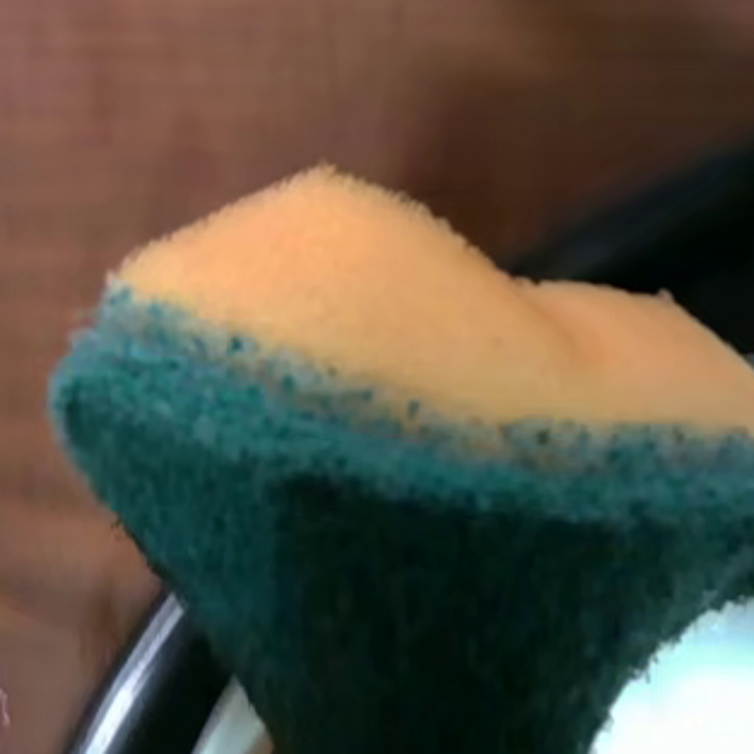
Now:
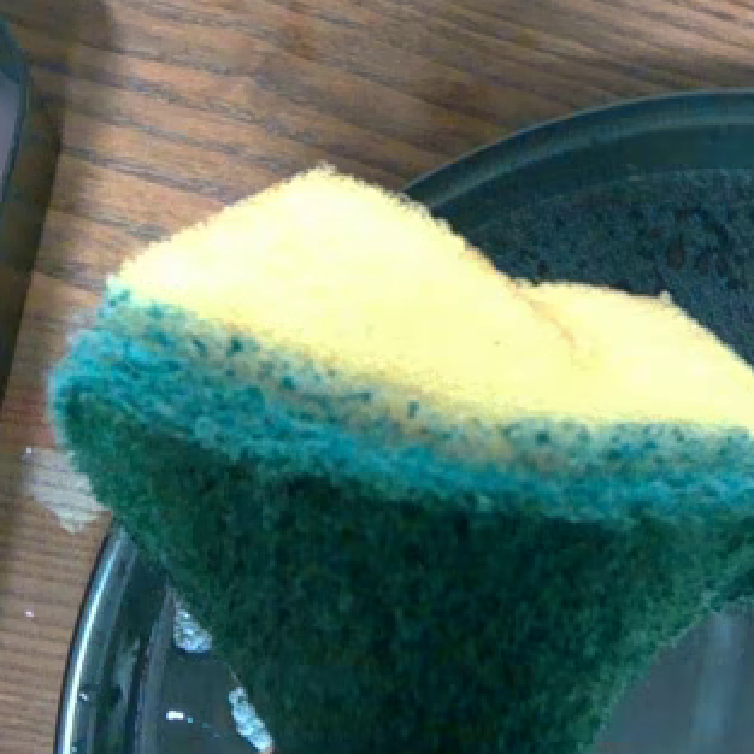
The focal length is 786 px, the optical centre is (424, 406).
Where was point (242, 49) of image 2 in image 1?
[122, 198]
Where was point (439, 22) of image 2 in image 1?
[398, 88]
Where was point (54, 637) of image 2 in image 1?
out of view
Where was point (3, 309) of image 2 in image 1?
out of view
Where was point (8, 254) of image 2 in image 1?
out of view
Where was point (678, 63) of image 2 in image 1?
out of view
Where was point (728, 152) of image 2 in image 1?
out of view
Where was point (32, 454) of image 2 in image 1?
out of view
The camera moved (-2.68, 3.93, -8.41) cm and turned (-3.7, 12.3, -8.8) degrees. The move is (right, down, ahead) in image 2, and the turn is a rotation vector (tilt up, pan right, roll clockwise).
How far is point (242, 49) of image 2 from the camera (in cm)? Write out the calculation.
In image 1: (122, 198)
Lens distortion: small
Without the rotation = (122, 198) rotated by (3.7, -12.3, 8.8) degrees = (-55, 51)
Disparity in x = -55 - 242 = -297 px
Pixels from centre = -55 - 424 = -479 px
Depth = (focal length × move right - pixels from centre × move ahead) / disparity = (786 × (-2.68) - (-479) × (-8.41)) / (-297) = (-2106.48 - 4028.39) / (-297) = -6134.87 / (-297) = 20.7 cm
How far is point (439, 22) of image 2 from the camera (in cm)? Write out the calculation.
In image 1: (398, 88)
Lens distortion: small
Without the rotation = (398, 88) rotated by (3.7, -12.3, 8.8) degrees = (279, 5)
Disparity in x = 279 - 439 = -160 px
Pixels from centre = 279 - 424 = -145 px
Depth = (focal length × move right - pixels from centre × move ahead) / disparity = (786 × (-2.68) - (-145) × (-8.41)) / (-160) = (-2106.48 - 1219.45) / (-160) = -3325.93 / (-160) = 20.8 cm
